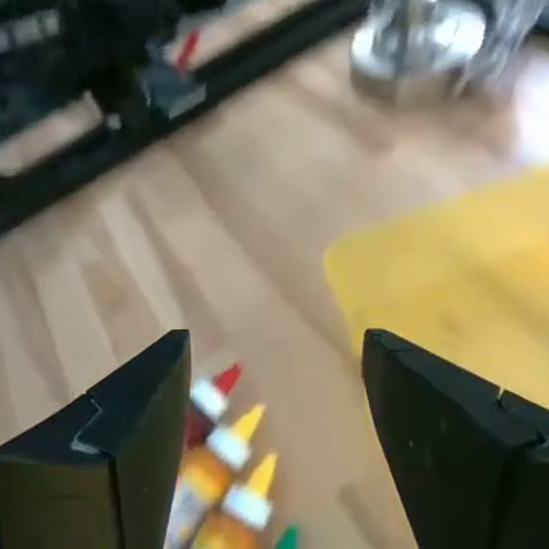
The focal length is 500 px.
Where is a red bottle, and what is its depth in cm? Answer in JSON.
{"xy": [209, 389], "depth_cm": 32.6}
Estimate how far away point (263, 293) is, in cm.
39.3
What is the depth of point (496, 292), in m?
0.335
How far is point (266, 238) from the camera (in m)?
0.427
